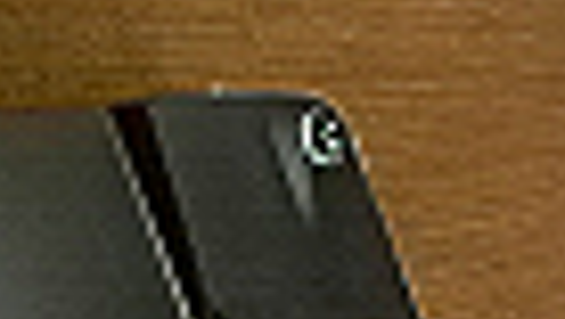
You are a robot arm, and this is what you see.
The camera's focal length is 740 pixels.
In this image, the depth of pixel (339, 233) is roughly 70.2 centimetres.
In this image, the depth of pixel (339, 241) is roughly 69.7 centimetres.
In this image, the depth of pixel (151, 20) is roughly 84.5 centimetres.
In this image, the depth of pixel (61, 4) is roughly 79.0 centimetres.
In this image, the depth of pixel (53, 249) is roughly 54.8 centimetres.
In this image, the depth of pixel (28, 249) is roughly 53.5 centimetres.
